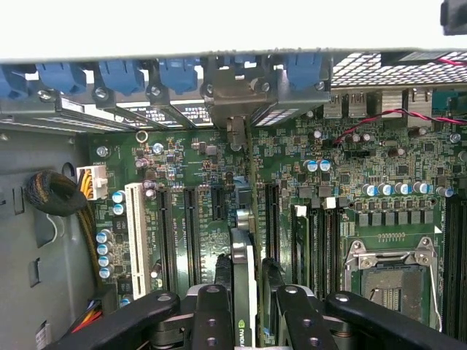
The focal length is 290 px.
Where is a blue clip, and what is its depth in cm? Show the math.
Pixel: (120, 76)
Edges: (101, 78), (144, 78)
Size in pixels = 144 - 101 = 43 px
Actual size ≈ 1.4 cm
Distance = focal length * actual size / size in pixels = 290 * 1.4 / 43 = 9.4 cm
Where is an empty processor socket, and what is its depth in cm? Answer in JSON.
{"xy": [391, 274], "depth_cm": 22.8}
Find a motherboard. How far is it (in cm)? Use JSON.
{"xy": [292, 183], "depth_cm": 22.1}
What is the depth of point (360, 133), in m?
0.214
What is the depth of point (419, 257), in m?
0.227
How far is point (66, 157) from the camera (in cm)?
19.5
